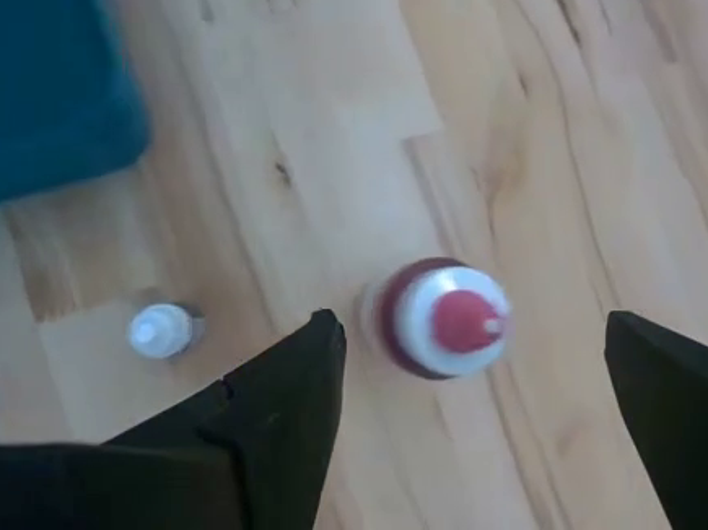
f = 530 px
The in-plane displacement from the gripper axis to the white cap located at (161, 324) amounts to 94 millimetres left and 27 millimetres down.
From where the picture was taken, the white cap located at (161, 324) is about 166 millimetres away.
